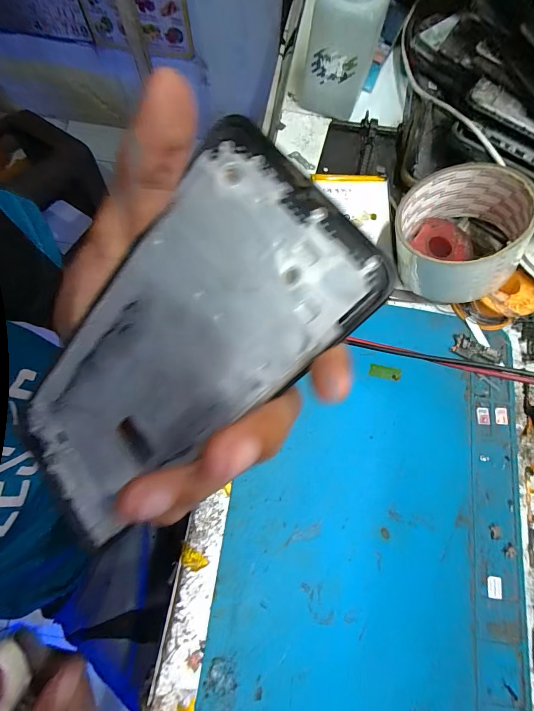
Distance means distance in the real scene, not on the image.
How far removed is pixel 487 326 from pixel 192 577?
0.923 feet

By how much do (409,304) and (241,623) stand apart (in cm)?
25.3

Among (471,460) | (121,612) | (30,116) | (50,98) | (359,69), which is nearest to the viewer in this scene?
(471,460)

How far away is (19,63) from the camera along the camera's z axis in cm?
130.1

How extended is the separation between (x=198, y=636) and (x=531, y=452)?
260mm

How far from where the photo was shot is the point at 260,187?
95 millimetres

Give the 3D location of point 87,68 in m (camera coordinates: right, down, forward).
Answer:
(-0.724, -1.158, 1.314)

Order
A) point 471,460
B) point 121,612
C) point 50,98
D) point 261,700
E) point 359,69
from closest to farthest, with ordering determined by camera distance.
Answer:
point 261,700
point 471,460
point 359,69
point 121,612
point 50,98

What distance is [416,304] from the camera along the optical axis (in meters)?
0.266

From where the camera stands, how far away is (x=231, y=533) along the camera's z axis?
0.212 meters

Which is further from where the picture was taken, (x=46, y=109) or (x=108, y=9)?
(x=46, y=109)

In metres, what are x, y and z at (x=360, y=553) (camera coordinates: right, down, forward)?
(0.061, 0.130, 0.215)

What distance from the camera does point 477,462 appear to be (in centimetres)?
23.4

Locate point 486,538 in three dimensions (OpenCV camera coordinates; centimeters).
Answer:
(14.8, 12.3, 22.0)

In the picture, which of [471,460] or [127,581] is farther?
[127,581]

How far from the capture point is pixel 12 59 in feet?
4.240

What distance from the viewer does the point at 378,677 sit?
0.198 meters

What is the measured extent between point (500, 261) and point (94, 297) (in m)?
0.227

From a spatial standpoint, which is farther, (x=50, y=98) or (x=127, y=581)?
(x=50, y=98)

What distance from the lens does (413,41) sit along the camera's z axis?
317 millimetres

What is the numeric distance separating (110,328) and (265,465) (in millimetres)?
144

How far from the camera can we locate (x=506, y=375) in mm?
187

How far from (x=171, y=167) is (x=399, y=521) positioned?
24.0cm
